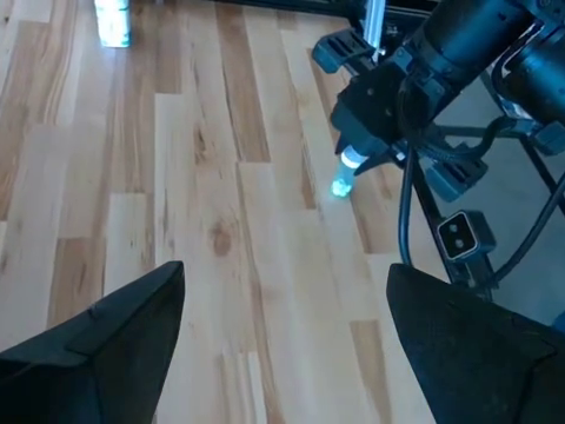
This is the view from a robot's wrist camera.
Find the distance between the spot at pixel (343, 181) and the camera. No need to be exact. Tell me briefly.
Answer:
Depth: 44 cm.
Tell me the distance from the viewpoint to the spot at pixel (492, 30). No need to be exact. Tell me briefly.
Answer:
It's 28 cm away.
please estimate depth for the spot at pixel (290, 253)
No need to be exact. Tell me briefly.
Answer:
About 40 cm from the camera.
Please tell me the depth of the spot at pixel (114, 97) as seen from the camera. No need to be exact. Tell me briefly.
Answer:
About 43 cm.
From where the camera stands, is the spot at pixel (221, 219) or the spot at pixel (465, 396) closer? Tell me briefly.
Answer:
The nearer one is the spot at pixel (465, 396).
